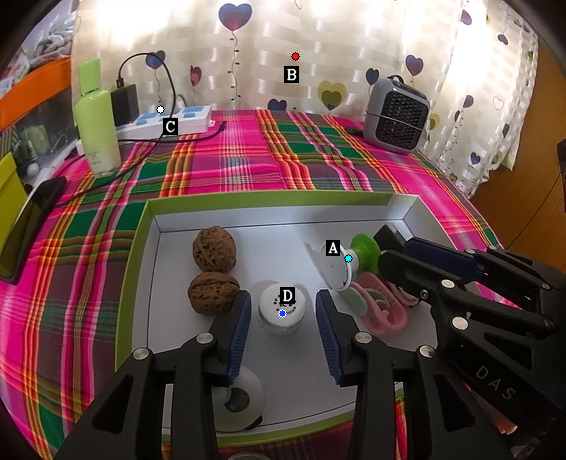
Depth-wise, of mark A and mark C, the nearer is mark A.
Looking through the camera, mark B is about 33 cm away.
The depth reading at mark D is 11 cm.
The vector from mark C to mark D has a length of 50 cm.
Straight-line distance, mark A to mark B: 43 cm.
